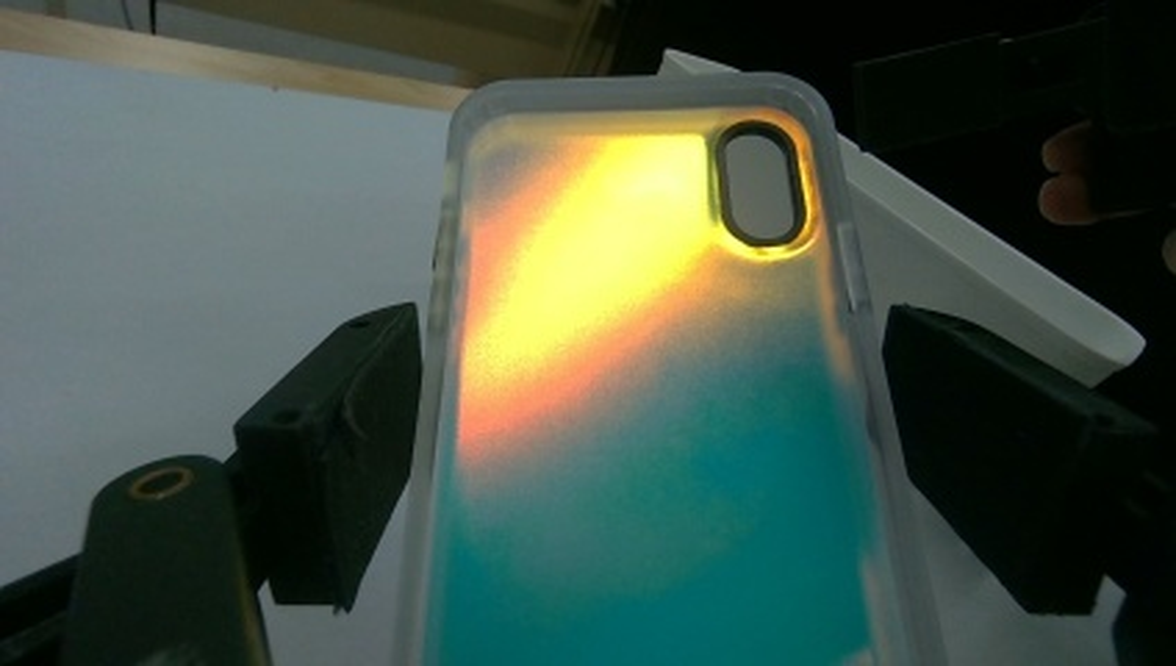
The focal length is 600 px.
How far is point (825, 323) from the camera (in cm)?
8.5
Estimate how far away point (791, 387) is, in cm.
8.2
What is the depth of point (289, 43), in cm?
146.5
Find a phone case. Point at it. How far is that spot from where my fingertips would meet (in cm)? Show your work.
Where the fingertips would meet: pixel (642, 367), depth ≈ 11.2 cm
Phone case: pixel (655, 525), depth ≈ 7.5 cm
Ahead = object depth − fingertip depth = 7.5 − 11.2 = -3.7 cm
Right of the fingertips ≈ -0.2 cm
Down from the fingertips ≈ 1.8 cm
Straight-line distance = √(ahead² + right² + down²) = √((-3.7)² + (-0.2)² + 1.8²) = 4.1 cm
